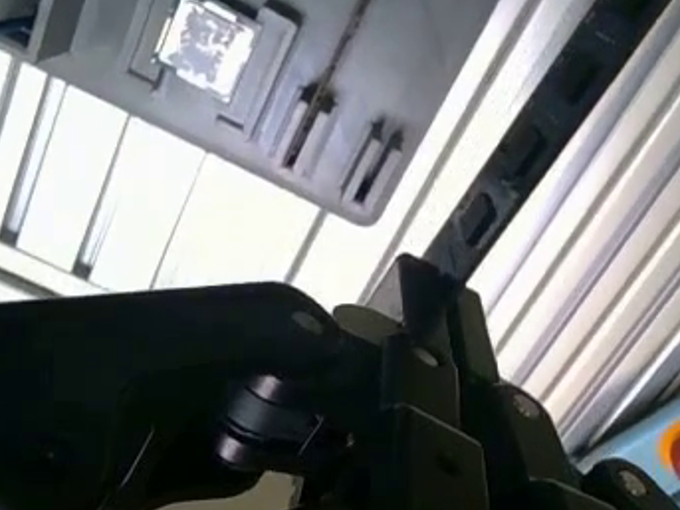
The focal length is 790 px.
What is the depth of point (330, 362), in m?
0.107
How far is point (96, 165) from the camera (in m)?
0.381
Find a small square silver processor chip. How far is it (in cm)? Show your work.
Position in the image: (207, 44)
Edges: (167, 22), (244, 63)
Apparent size = sqrt((244 - 167)^2 + (63 - 22)^2) = 87 px
Real size ≈ 3.6 cm
Distance = focal length * real size / apparent size = 790 * 3.6 / 87 = 32.7 cm
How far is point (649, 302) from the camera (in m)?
0.420
